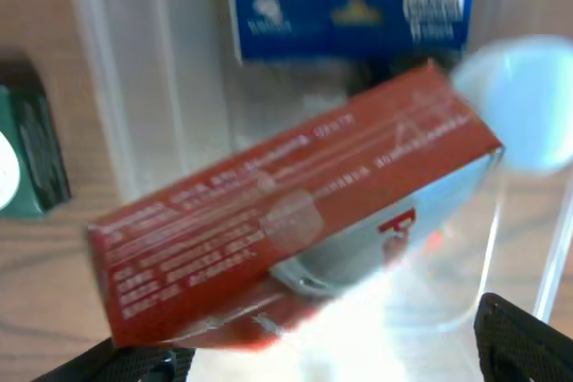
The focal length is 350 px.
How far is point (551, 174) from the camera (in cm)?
20.8
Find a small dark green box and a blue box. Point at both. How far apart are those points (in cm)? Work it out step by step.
Small dark green box: at (17, 149), depth ≈ 15.6 cm
Blue box: at (347, 25), depth ≈ 14.0 cm
Difference in the image plane ≈ 15.8 cm
Depth difference = 15.6 − 14.0 = 1.6 cm
Distance = √(difference in the image plane² + depth difference²) = √(15.8² + 1.6²) = 15.9 cm
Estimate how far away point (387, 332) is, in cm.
24.2
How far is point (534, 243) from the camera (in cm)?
22.5
